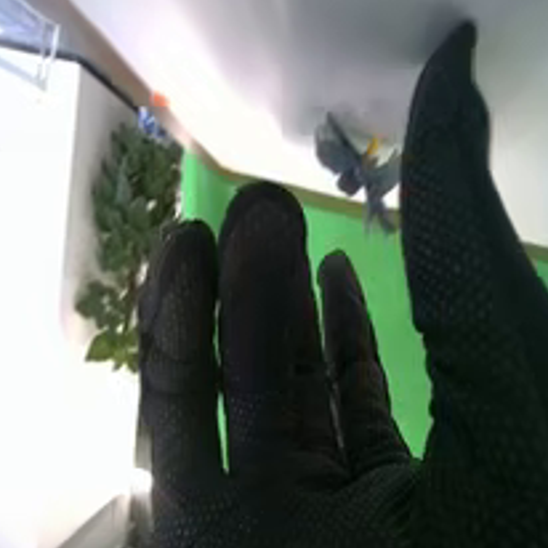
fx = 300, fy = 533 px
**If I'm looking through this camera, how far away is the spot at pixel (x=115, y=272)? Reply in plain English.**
In this image, the depth of the spot at pixel (x=115, y=272) is roughly 270.2 centimetres.

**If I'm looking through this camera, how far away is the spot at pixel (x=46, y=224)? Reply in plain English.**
In this image, the depth of the spot at pixel (x=46, y=224) is roughly 237.6 centimetres.

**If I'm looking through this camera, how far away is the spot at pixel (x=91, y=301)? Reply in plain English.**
In this image, the depth of the spot at pixel (x=91, y=301) is roughly 263.3 centimetres.

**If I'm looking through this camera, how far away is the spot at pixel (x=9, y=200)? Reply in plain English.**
In this image, the depth of the spot at pixel (x=9, y=200) is roughly 237.3 centimetres.

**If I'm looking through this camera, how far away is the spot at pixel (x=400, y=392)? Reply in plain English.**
In this image, the depth of the spot at pixel (x=400, y=392) is roughly 105.3 centimetres.

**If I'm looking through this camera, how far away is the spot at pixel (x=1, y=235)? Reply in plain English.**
In this image, the depth of the spot at pixel (x=1, y=235) is roughly 237.2 centimetres.

